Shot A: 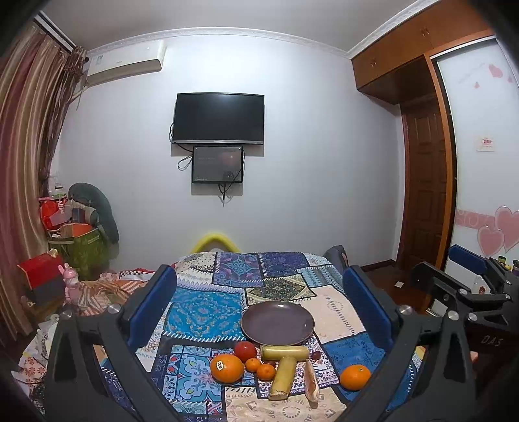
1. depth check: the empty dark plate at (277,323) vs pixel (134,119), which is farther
Pixel (134,119).
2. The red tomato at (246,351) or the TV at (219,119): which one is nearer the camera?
The red tomato.
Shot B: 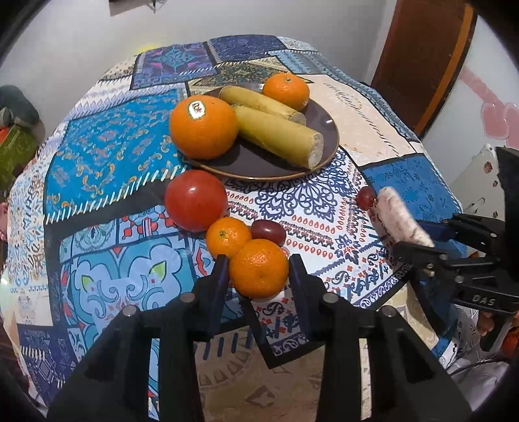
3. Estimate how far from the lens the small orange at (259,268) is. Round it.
~0.1 meters.
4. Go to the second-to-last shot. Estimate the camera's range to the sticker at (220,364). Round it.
~0.3 meters.
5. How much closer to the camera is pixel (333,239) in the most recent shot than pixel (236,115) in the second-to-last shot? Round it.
1.3 meters.
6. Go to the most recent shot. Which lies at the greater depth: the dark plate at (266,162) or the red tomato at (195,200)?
The dark plate.
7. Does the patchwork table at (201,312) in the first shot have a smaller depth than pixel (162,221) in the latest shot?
No.
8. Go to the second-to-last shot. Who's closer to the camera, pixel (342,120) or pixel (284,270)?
Pixel (284,270).
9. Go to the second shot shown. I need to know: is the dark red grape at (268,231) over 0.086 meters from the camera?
Yes.
